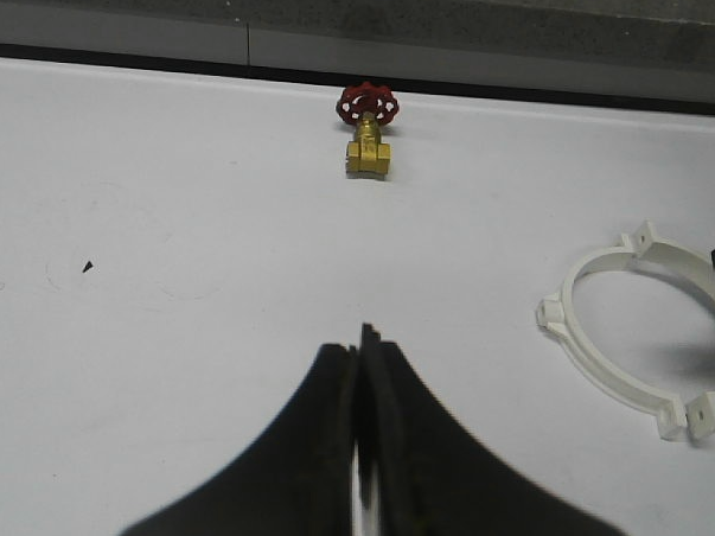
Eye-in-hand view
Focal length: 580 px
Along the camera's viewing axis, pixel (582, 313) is 40cm out.
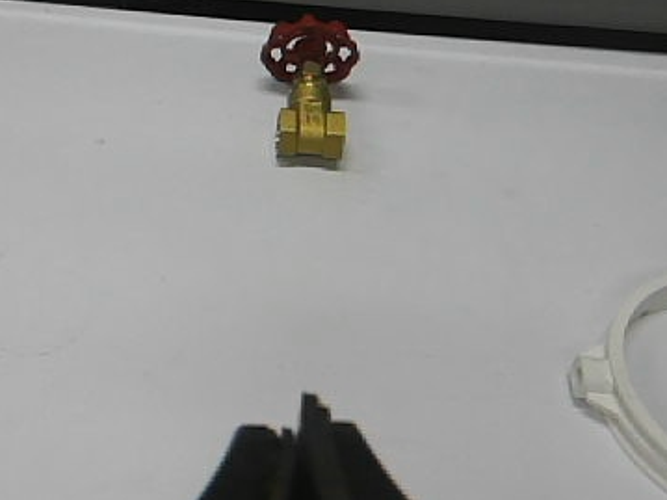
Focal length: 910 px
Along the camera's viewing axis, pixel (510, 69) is 55cm out.
